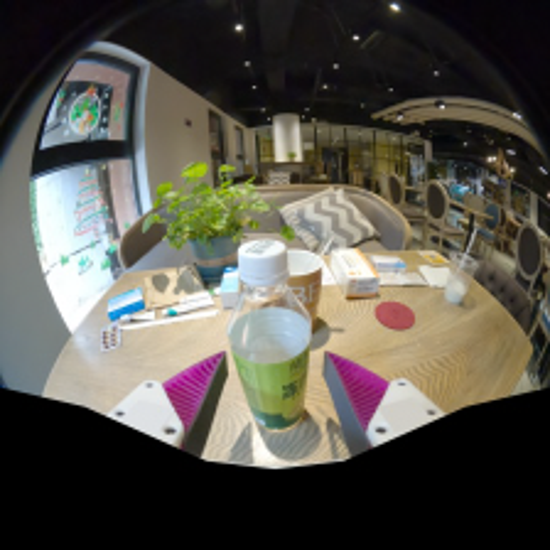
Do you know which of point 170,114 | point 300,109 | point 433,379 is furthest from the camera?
point 300,109

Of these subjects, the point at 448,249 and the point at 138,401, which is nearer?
the point at 138,401

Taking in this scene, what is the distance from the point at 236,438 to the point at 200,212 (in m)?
0.45

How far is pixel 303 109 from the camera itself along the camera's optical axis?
4.03 m

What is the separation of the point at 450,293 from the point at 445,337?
0.484 feet

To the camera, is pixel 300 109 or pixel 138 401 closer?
pixel 138 401

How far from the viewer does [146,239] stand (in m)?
1.30

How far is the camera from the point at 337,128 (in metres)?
5.00

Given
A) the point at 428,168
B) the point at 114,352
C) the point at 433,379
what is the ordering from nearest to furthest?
the point at 433,379
the point at 114,352
the point at 428,168

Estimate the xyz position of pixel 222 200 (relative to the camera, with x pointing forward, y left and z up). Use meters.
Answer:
(0.451, 0.121, 0.165)

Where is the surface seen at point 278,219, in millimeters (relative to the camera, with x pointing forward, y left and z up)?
(1473, -16, 379)

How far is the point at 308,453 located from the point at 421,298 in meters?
0.41

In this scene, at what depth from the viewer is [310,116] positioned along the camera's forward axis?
4.53 metres

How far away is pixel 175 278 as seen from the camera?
1.622ft

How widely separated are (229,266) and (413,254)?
0.60m

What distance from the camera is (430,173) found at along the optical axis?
4408 millimetres

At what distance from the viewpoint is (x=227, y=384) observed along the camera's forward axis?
26.9cm

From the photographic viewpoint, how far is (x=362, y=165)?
17.775 ft

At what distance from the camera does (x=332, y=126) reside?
16.326 feet

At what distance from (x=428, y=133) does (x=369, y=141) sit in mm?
2018

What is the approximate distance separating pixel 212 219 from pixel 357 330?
368mm

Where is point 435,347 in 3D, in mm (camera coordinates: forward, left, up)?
(281, -282, -130)

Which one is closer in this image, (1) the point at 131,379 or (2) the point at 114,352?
(1) the point at 131,379
